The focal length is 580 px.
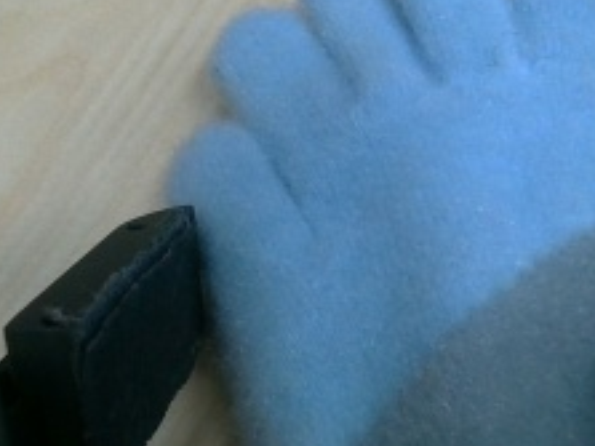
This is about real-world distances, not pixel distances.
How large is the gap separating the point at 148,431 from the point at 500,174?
0.191ft

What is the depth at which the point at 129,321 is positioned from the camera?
0.238 ft

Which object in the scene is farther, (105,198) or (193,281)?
(105,198)

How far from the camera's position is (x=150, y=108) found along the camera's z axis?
122 millimetres

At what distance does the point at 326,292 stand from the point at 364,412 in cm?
1.7

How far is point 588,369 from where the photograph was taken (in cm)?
7.0

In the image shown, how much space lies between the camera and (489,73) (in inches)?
3.41

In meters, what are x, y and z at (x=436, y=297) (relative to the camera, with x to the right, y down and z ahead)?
(0.019, 0.010, 0.076)

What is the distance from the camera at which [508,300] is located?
0.074 meters

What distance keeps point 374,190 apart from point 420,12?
0.106 ft

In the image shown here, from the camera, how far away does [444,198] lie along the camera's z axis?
0.080 m

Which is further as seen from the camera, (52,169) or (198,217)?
(52,169)

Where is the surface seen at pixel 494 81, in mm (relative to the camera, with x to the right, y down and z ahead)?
(31, -22, 86)

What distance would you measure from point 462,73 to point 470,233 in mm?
27

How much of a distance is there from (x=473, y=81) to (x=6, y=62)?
0.313 ft

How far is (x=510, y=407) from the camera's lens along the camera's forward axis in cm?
6.9

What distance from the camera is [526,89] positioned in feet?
0.278

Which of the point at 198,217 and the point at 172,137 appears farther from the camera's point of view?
the point at 172,137

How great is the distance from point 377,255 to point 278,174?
22mm

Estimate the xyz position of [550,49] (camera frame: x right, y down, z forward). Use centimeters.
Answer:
(4.0, -2.8, 8.7)

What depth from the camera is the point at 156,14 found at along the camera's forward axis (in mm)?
130
